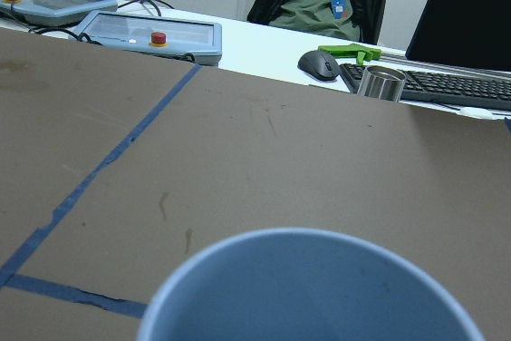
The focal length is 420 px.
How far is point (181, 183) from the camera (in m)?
0.337
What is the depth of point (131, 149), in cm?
36.9
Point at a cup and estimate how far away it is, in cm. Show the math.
Pixel: (381, 82)
Endpoints: (361, 78), (403, 87)
Size in pixels = √((403 − 361)² + (87 − 78)²) = 43 px
True size ≈ 5.6 cm
Distance = focal length × true size / size in pixels = 420 × 5.6 / 43 = 54.7 cm
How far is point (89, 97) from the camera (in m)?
0.438
